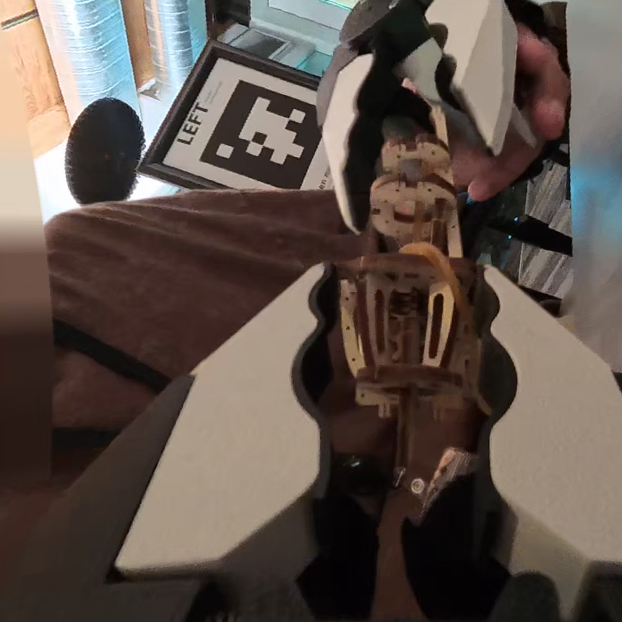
The wooden model at 410,304 is how far from the camera?
14.4 cm
Let me know the depth of the point at 562,366.
8.7 cm
Need to know the nearer one: the point at 227,111 or the point at 445,160.
the point at 445,160
what is distance of the point at 429,224 to the camera
14.5 cm
